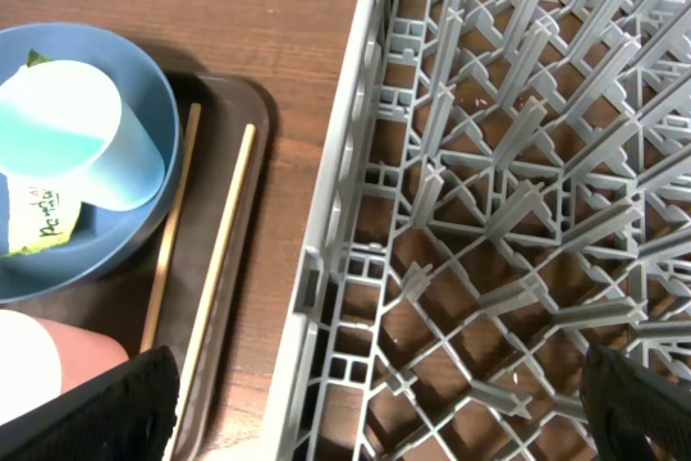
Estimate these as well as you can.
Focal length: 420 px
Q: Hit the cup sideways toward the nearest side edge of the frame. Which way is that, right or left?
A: left
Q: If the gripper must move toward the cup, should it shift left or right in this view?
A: left
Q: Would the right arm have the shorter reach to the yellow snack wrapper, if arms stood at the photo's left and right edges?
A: no
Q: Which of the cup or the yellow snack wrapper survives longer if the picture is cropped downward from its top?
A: the yellow snack wrapper
